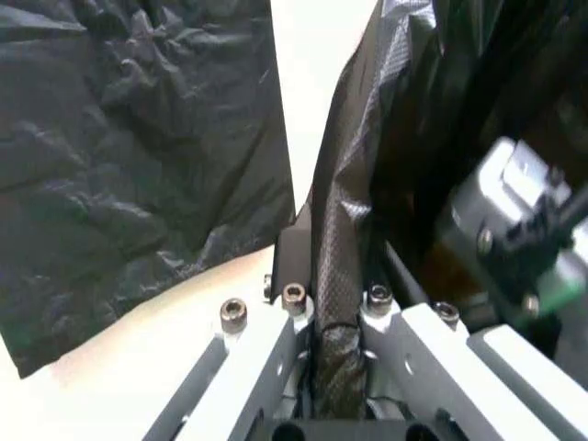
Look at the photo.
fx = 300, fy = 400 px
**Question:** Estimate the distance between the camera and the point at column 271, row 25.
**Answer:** 0.374 meters

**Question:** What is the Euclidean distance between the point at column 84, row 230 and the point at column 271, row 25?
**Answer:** 0.274 meters

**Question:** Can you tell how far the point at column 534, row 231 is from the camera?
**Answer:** 0.112 meters

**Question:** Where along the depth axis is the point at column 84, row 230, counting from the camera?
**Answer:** 0.294 meters

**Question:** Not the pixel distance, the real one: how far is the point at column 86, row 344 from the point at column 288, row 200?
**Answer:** 0.276 meters

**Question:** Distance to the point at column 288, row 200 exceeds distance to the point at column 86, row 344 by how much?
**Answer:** 0.086 meters

